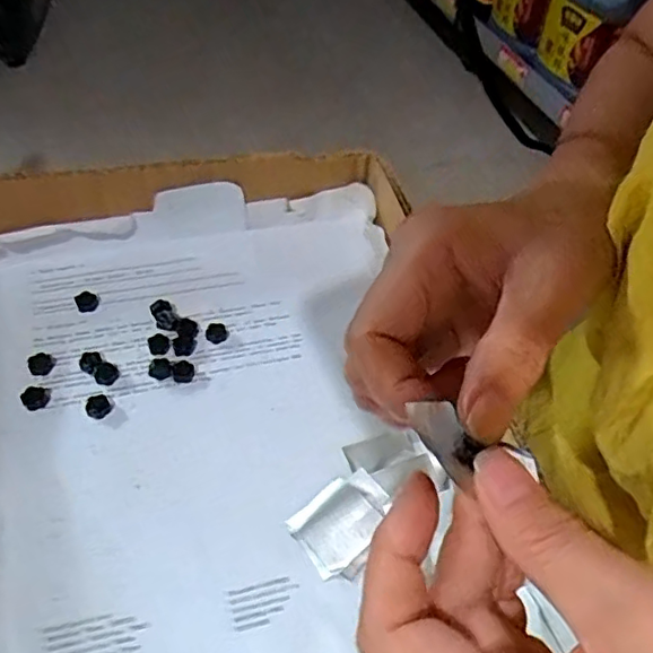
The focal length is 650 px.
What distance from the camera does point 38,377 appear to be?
0.332 m

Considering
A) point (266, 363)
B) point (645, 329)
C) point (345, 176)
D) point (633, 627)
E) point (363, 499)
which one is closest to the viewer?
point (633, 627)

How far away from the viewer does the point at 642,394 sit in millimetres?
206

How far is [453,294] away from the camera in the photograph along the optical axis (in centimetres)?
20.8

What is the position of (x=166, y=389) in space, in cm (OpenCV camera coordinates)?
(-8.2, 3.2, 33.6)

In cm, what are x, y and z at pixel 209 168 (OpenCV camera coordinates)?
(-6.8, -9.1, 37.8)

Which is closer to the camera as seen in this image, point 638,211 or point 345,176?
point 638,211

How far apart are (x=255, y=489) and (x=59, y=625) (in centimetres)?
9.9

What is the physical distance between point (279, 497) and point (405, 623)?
165 mm

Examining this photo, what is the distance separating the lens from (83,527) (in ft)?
0.951

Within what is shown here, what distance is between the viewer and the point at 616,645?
0.139 metres

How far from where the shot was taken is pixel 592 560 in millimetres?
153

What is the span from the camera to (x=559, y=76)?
1.015m

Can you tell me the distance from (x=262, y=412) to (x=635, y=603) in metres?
0.221

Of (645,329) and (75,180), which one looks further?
(75,180)

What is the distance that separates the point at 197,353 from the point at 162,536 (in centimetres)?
9.9

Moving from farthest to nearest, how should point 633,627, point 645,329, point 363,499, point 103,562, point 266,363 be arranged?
point 266,363 > point 363,499 > point 103,562 > point 645,329 > point 633,627

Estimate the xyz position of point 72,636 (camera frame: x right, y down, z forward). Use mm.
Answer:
(-101, 124, 261)

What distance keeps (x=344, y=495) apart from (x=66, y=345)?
168 mm

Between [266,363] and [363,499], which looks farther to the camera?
[266,363]

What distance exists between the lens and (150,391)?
0.334 metres

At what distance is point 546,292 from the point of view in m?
0.200

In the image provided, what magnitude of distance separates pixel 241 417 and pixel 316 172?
163 millimetres
